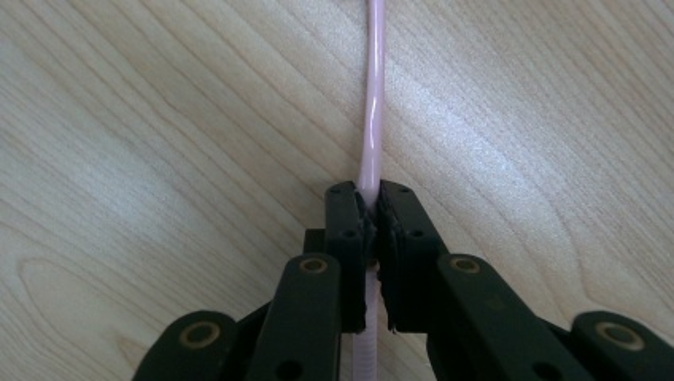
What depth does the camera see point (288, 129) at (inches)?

4 inches.

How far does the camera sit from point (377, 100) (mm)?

105 millimetres.

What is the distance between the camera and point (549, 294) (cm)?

11 centimetres.

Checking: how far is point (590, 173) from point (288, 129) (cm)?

9 centimetres.

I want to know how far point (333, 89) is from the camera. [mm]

106 millimetres.

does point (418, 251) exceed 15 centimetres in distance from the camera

Nope.

